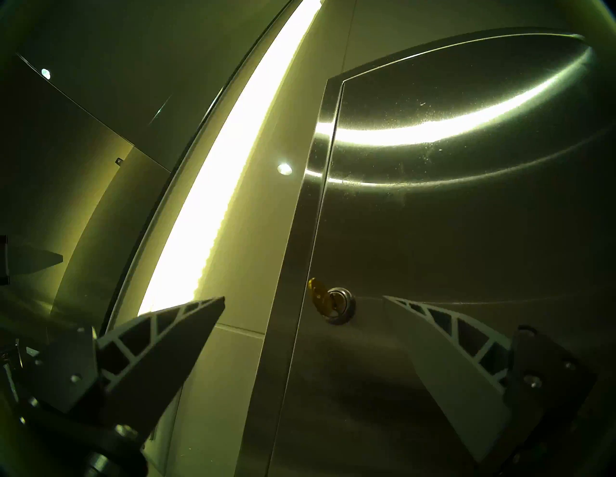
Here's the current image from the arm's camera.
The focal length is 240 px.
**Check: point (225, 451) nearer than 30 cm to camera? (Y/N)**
Y.

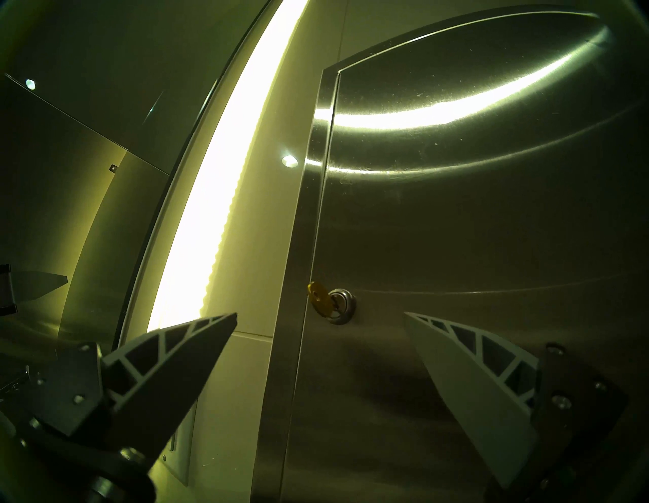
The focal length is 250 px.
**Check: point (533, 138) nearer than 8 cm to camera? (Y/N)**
N.

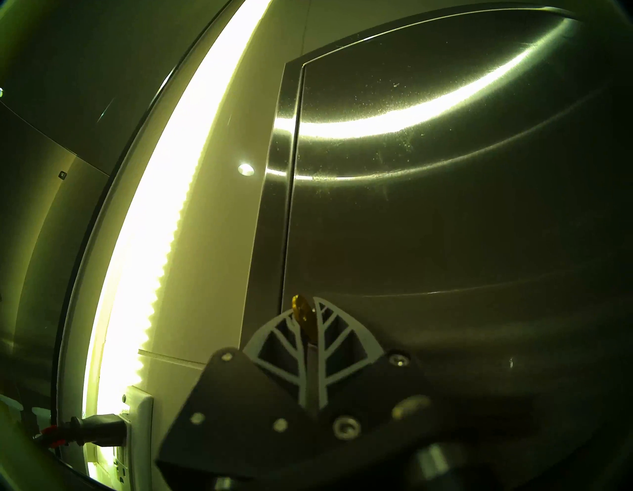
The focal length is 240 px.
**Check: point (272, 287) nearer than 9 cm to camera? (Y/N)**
N.

